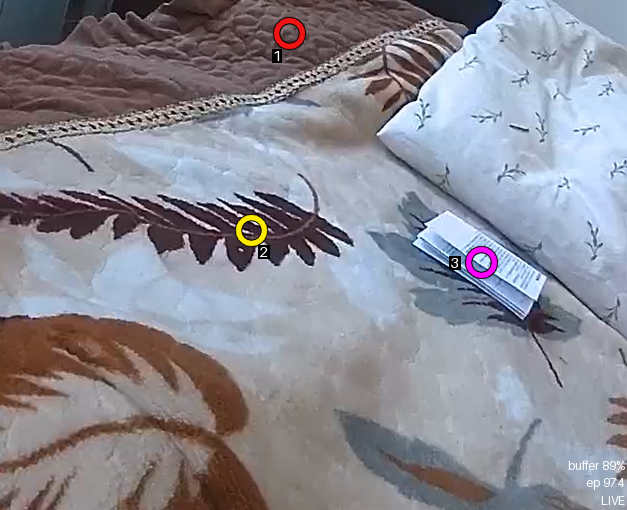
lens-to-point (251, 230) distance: 30.0 centimeters
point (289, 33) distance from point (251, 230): 23.7 centimeters
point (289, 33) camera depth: 46.5 centimeters
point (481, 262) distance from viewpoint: 35.5 centimeters
